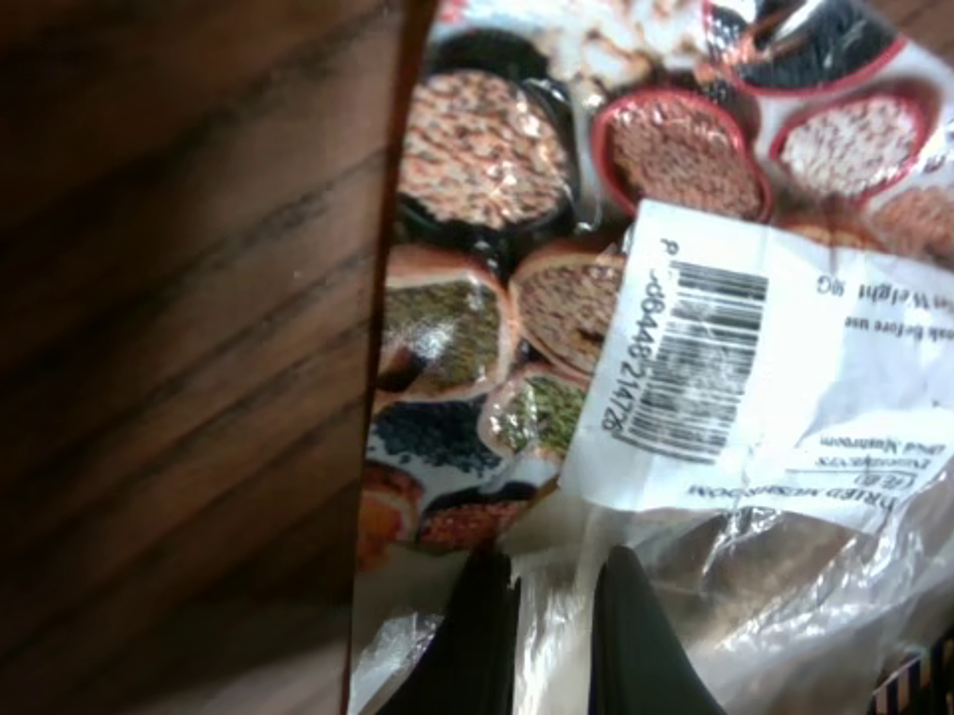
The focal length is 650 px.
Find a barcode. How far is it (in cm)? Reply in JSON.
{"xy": [682, 420], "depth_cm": 8.7}
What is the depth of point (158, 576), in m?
0.065
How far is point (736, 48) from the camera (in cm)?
7.6
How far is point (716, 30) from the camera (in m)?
0.074
